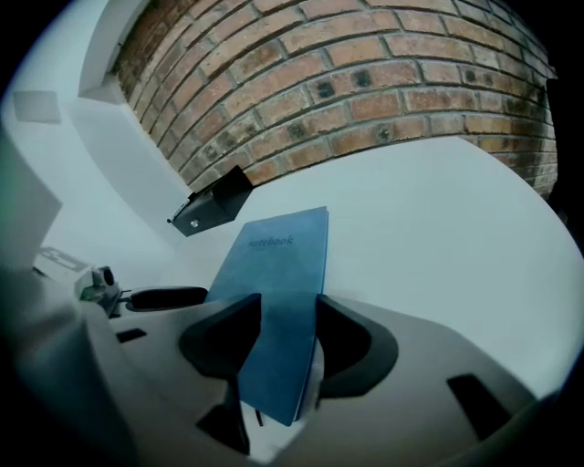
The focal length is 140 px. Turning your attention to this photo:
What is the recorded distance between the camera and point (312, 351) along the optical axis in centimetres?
8.2

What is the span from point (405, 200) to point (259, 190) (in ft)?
1.043

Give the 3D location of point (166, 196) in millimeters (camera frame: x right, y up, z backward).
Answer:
(-406, 109, -355)

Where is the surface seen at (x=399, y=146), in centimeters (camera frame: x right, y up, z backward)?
(23.2, 17.8, -22.2)

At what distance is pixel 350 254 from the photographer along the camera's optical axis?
12.8 cm

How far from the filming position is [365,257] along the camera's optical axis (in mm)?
118

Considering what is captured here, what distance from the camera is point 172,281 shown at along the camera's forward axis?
252 mm

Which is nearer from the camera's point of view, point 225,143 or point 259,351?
point 259,351

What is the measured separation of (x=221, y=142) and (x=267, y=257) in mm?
340

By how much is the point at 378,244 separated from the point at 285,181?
26.0 cm

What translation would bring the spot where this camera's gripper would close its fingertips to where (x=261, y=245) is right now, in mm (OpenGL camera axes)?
(-26, 35, -46)

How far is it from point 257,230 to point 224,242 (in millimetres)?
119

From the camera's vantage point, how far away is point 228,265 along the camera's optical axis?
0.506ft

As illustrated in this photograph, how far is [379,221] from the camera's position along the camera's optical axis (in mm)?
136

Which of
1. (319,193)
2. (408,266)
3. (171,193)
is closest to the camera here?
(408,266)

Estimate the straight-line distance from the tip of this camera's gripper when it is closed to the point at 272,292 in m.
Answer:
0.015

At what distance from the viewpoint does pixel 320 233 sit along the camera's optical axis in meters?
0.133

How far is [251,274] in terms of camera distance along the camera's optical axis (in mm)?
137

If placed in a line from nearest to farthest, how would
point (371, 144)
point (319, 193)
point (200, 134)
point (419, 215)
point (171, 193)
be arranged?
point (419, 215) → point (319, 193) → point (371, 144) → point (200, 134) → point (171, 193)

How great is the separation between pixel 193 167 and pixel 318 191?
402 millimetres

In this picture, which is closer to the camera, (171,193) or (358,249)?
(358,249)

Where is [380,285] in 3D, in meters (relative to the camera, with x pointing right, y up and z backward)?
(0.073, -0.045, -0.096)

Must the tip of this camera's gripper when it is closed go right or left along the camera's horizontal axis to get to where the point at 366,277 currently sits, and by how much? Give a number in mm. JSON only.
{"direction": "right", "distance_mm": 72}

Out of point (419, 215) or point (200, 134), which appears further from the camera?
point (200, 134)

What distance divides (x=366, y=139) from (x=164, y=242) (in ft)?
2.002

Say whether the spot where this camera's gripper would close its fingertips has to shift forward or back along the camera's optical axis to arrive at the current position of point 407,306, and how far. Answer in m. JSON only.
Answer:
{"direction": "back", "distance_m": 0.030}

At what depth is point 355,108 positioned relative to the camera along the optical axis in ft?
0.680
